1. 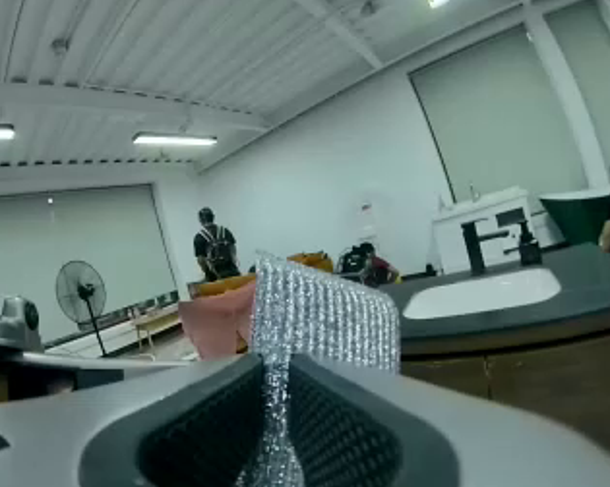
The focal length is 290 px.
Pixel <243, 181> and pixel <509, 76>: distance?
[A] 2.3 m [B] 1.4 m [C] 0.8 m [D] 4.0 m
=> [D]
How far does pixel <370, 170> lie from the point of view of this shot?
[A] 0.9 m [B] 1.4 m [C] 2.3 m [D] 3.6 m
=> [D]
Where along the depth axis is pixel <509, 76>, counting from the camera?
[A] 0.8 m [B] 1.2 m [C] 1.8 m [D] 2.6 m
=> [D]
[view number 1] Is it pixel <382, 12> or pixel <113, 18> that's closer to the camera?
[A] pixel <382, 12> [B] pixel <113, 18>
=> [B]
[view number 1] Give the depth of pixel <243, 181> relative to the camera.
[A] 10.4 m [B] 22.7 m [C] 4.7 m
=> [C]
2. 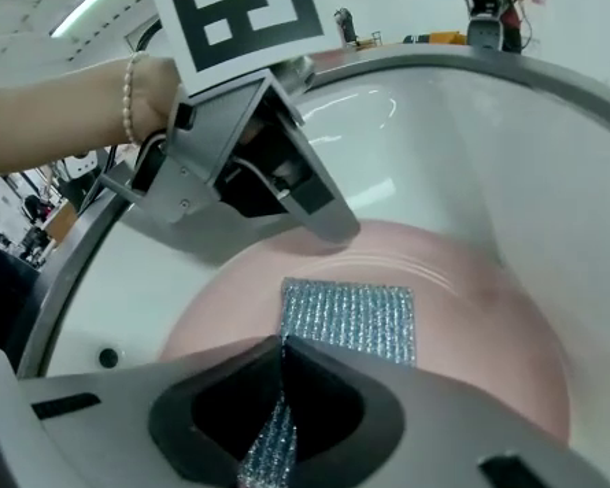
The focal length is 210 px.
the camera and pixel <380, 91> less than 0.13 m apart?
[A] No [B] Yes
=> [A]
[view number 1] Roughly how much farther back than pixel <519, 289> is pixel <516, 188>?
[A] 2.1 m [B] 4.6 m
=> [A]
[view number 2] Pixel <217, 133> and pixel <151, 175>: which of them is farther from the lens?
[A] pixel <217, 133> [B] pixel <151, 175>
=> [B]
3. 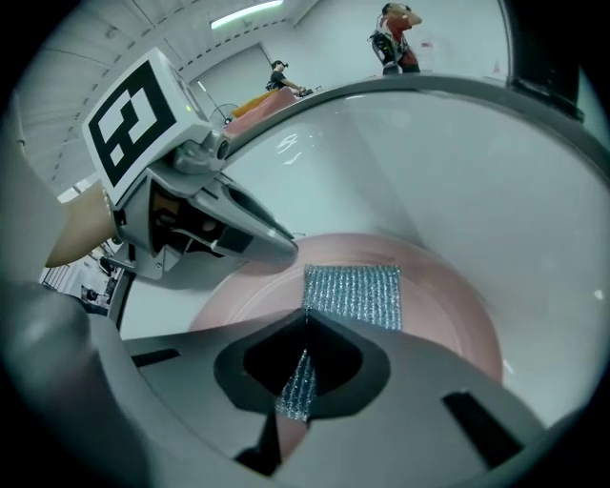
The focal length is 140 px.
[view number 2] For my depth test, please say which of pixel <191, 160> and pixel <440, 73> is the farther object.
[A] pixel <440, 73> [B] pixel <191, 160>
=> [A]
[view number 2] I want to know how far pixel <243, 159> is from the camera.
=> 0.1 m
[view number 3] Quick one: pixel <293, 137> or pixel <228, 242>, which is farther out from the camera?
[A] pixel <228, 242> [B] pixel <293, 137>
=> [B]
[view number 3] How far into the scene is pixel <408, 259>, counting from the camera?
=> 0.1 m
